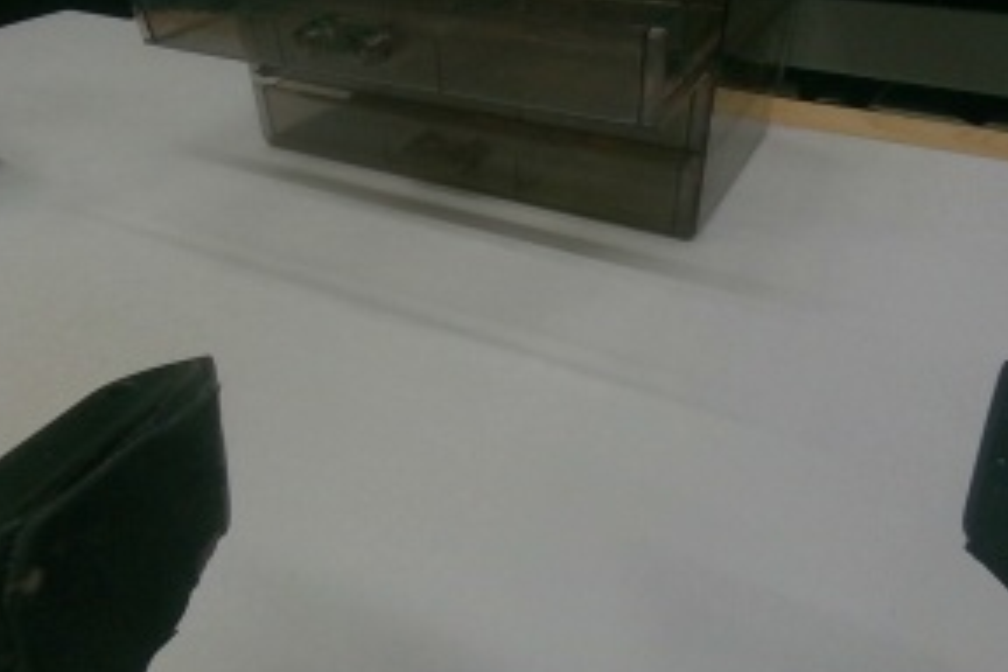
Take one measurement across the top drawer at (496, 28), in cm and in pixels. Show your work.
Physical size ~ 23.4 cm
Opposite edges: (136, 7), (719, 42)
Size in the image = sqrt((719 - 136)**2 + (42 - 7)**2) = 584 px
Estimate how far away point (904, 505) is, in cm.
20.6
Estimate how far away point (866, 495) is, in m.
0.209
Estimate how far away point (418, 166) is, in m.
0.360
